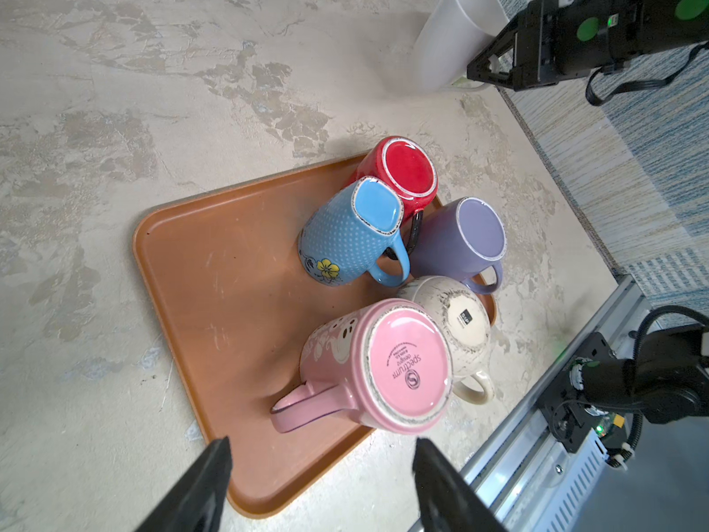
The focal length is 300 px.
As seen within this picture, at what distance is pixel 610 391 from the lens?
416 millimetres

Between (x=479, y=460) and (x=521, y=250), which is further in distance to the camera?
(x=521, y=250)

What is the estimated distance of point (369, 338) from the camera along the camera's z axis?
205 millimetres

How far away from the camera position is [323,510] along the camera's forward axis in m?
0.271

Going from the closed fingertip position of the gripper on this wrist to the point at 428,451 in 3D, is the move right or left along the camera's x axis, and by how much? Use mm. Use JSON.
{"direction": "right", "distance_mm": 32}

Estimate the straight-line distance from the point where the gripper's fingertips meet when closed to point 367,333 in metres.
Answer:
0.113

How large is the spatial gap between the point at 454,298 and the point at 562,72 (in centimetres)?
22.5

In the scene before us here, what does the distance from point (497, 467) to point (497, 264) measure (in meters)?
0.221

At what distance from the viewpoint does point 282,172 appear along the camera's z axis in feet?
1.161

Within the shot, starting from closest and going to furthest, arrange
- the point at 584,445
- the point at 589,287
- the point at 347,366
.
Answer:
the point at 347,366 < the point at 584,445 < the point at 589,287

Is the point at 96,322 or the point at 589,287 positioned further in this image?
the point at 589,287

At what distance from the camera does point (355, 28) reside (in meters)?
0.507

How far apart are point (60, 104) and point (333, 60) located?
1.172 feet

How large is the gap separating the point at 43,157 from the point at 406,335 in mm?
351

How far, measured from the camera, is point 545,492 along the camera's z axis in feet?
1.285

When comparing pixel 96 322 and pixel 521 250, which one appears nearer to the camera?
pixel 96 322

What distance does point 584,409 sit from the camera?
455mm

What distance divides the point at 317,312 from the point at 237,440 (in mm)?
130

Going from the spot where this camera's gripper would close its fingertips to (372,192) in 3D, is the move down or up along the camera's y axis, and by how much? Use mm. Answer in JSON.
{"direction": "up", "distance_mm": 109}

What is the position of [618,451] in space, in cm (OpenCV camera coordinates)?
(36.8, 24.4, 47.5)

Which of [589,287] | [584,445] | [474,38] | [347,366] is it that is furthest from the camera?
[589,287]

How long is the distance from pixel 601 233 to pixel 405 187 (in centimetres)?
57.1

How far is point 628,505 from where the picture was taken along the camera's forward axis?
45.0cm

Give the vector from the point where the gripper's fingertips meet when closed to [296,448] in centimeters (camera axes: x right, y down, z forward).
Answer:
(-4.3, 10.6, 17.6)

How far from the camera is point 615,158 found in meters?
0.610

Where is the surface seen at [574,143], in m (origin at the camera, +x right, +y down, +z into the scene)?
(0.437, -0.231, 0.644)

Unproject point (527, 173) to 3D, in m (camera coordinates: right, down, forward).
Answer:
(0.327, -0.168, 0.609)
